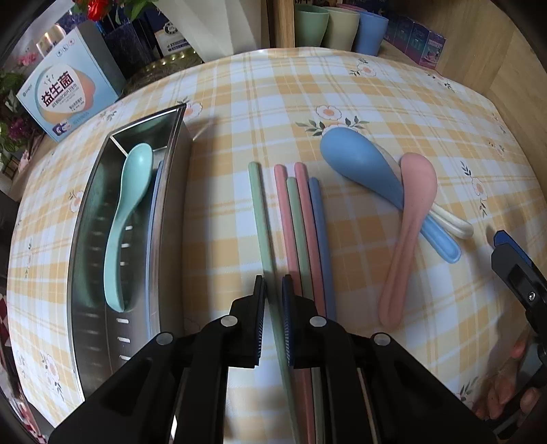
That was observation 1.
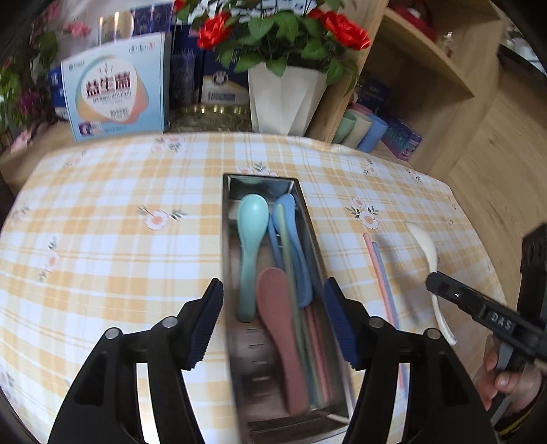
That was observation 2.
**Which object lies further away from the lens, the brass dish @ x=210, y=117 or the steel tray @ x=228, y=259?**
brass dish

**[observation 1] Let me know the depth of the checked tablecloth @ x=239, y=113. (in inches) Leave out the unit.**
7.6

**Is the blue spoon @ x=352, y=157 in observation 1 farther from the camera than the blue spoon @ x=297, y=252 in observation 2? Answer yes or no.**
no

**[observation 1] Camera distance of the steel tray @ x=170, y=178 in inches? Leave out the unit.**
5.0

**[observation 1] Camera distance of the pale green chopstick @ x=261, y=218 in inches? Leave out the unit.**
5.8

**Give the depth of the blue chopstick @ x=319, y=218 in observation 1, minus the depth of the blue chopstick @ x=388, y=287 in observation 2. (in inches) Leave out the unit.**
-4.0

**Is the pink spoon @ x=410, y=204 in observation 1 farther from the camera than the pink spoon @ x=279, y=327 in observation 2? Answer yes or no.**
no

